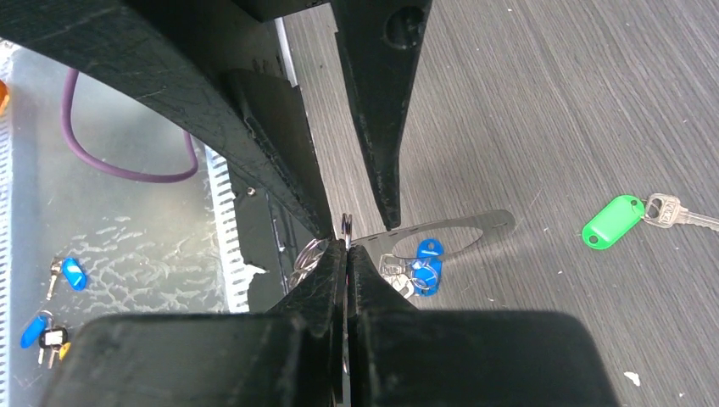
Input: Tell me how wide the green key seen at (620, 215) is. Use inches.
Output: It measures about 0.9 inches.
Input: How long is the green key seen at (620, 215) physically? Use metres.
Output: Around 0.049 metres long.
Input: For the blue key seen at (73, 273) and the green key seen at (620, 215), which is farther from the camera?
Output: The blue key is more distant.
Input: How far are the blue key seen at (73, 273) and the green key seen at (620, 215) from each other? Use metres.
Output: They're about 0.574 metres apart.
